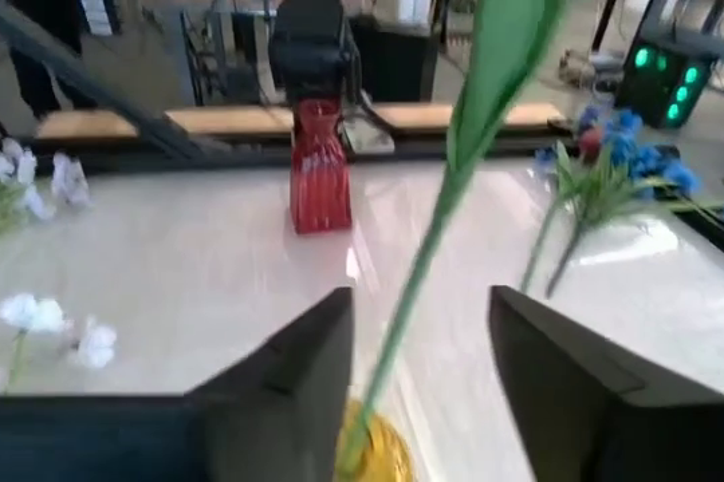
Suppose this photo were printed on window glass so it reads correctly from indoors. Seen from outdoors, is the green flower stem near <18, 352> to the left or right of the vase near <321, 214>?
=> right
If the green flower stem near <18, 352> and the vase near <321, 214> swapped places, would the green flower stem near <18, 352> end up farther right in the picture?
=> yes
